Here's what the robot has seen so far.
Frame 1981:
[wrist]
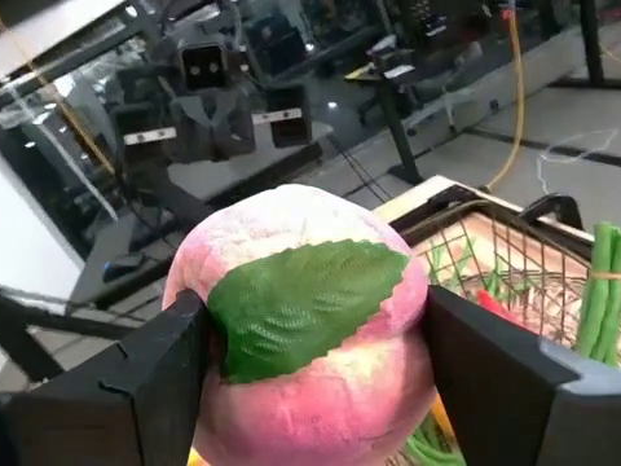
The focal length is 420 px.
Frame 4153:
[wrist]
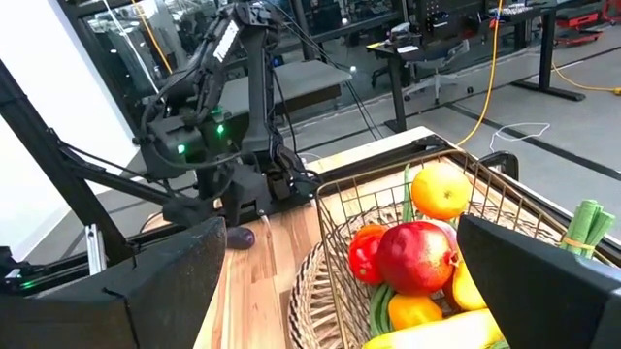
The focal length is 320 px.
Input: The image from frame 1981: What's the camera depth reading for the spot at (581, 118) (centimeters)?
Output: Around 258.9 centimetres.
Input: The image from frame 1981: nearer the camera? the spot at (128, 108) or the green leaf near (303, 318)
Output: The closer one is the green leaf near (303, 318).
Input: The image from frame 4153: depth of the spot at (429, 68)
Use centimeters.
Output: 347.6 centimetres, roughly.
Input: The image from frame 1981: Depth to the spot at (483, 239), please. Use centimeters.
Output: It's 63.4 centimetres away.
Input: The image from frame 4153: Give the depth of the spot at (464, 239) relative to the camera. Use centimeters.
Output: 10.2 centimetres, roughly.
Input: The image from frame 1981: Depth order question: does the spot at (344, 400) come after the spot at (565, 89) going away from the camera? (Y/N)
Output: N
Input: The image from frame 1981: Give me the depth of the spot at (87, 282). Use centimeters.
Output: Roughly 103.5 centimetres.
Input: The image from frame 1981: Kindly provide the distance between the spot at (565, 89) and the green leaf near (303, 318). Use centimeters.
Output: About 354.4 centimetres apart.
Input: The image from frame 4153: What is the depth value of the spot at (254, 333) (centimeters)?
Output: It's 42.3 centimetres away.
